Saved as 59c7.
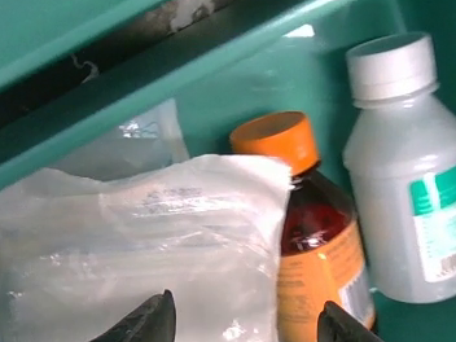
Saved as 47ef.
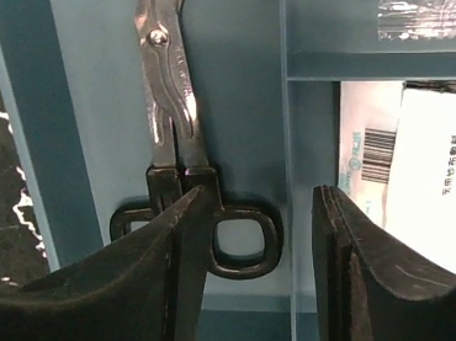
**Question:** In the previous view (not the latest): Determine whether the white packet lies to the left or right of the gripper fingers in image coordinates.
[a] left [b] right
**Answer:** a

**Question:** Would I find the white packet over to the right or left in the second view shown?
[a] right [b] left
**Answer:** a

